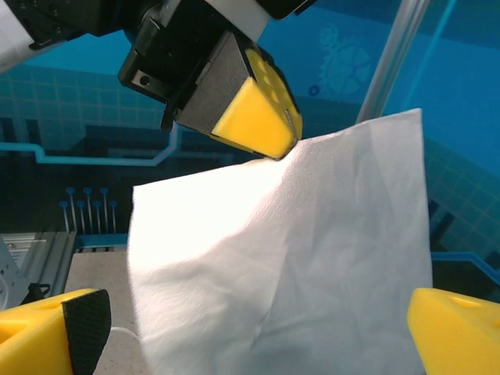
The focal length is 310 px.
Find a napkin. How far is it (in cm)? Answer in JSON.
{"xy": [297, 258], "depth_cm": 17.0}
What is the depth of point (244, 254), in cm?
16.3
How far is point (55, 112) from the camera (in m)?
0.614
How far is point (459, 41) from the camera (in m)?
0.606
